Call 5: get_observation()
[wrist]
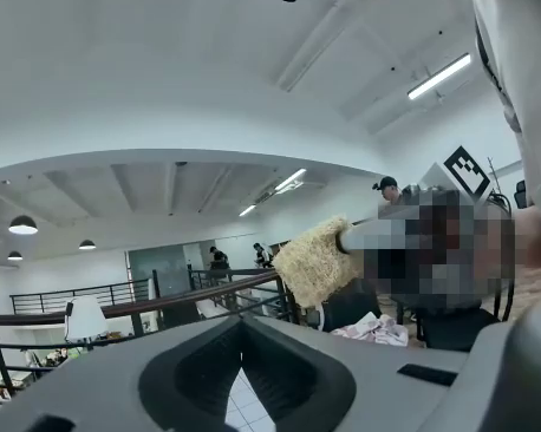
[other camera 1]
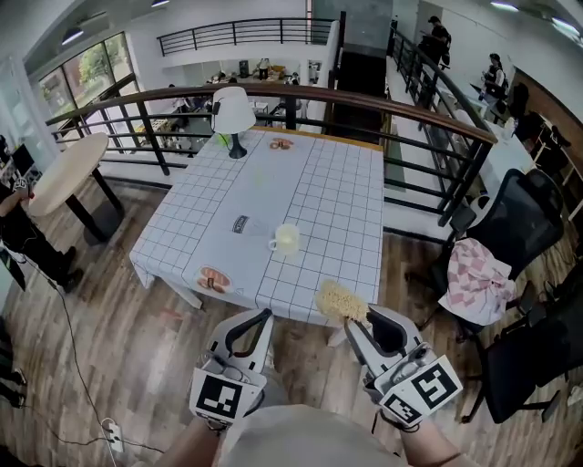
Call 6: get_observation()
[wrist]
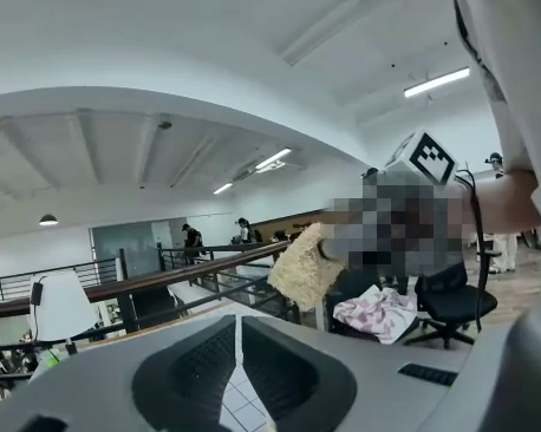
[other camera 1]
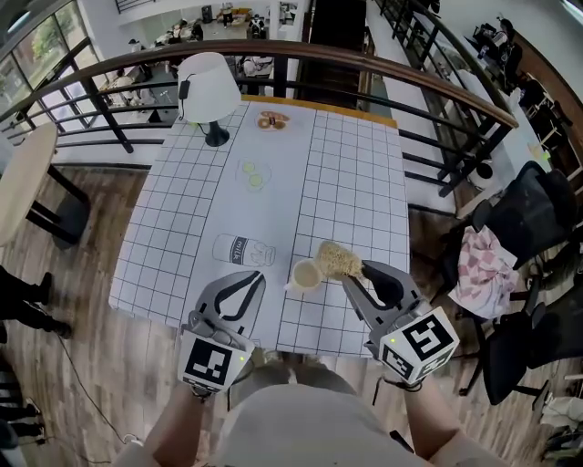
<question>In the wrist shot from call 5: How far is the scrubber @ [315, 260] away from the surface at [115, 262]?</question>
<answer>6.46 m</answer>
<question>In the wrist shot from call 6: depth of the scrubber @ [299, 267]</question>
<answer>0.19 m</answer>
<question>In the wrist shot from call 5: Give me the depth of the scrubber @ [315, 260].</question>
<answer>0.17 m</answer>
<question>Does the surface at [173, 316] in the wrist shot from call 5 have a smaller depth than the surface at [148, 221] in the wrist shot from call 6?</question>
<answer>yes</answer>
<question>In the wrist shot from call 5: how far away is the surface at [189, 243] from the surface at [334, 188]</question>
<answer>4.88 m</answer>
